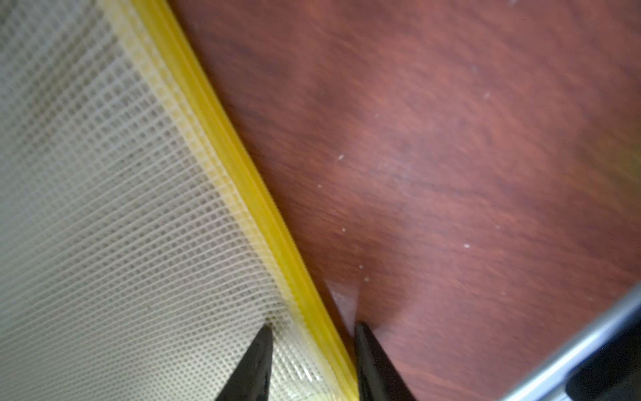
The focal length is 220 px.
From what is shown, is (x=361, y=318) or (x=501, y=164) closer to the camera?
(x=501, y=164)

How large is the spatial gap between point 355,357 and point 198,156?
3.71 inches

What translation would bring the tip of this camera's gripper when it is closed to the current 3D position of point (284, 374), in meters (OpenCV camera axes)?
(-0.014, 0.020, 0.003)

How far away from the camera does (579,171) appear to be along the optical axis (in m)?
0.07

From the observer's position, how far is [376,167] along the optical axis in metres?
0.07

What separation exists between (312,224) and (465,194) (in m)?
0.05

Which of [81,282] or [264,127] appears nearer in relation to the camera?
[264,127]

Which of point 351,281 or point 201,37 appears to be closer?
point 201,37

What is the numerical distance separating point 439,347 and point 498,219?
0.06 m

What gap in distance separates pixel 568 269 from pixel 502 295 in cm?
2.2

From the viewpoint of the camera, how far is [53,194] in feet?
0.26

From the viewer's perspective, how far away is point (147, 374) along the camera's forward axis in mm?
111

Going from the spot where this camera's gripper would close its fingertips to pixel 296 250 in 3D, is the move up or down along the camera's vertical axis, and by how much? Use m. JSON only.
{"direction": "up", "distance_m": 0.034}

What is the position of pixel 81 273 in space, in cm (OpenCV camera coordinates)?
(-9.6, 2.7, 9.1)

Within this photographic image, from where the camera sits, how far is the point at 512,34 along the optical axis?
5.7 centimetres

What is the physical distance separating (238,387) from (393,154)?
0.08m

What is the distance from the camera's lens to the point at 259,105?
0.07 meters

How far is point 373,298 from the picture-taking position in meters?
0.09

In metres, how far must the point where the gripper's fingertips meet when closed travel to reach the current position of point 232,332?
0.04

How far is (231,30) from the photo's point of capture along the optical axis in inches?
2.38

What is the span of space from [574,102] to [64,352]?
0.729 ft

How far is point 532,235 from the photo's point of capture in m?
0.08

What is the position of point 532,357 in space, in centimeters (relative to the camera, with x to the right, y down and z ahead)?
(9.2, 6.1, 9.5)

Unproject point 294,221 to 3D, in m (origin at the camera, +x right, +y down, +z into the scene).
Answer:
(-0.008, 0.006, 0.079)

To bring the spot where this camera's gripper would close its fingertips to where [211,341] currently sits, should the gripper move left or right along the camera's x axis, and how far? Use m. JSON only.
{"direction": "left", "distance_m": 0.047}
